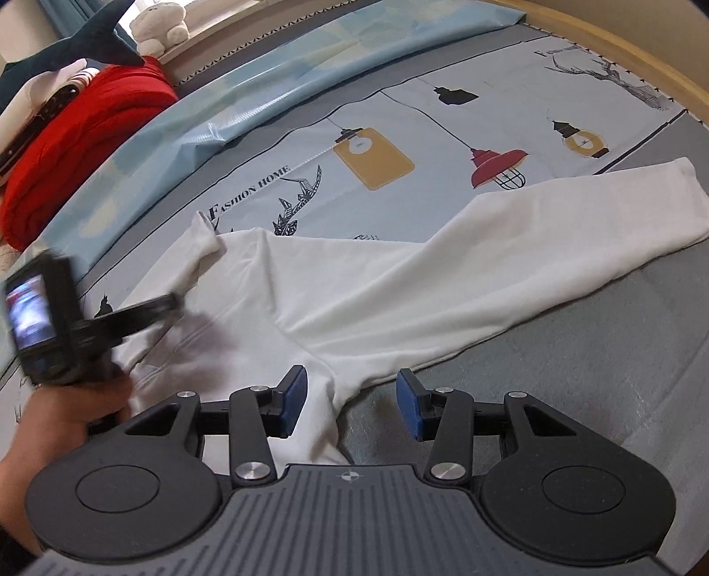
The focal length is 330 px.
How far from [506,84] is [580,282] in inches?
13.08

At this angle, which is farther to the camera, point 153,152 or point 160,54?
point 160,54

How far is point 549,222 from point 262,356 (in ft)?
0.932

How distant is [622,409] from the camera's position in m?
0.171

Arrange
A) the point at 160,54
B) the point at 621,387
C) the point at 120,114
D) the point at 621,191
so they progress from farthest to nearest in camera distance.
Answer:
the point at 160,54
the point at 120,114
the point at 621,191
the point at 621,387

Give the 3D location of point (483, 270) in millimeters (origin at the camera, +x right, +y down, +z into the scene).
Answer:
(106, -24, 256)

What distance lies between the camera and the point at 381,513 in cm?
4.8

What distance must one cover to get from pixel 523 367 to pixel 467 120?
30.2cm

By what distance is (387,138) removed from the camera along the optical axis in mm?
373

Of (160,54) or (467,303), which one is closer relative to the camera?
(467,303)

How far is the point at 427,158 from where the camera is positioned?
1.103ft

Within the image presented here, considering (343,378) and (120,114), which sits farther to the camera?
(120,114)

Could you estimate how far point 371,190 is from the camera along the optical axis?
33.8 cm

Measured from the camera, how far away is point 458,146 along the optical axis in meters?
0.332

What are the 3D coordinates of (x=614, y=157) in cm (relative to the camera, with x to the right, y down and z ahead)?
(29.6, -16.0, 26.3)

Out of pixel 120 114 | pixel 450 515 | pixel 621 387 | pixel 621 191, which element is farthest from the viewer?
pixel 120 114

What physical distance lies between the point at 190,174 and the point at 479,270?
486 millimetres

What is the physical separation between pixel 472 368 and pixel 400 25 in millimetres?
722

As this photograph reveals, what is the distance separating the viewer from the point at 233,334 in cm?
30.5

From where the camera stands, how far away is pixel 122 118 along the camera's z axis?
1.639 ft

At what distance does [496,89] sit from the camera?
14.46 inches

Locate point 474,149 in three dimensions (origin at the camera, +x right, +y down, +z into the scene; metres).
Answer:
(0.134, -0.166, 0.324)

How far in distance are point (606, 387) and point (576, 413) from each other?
0.032 m
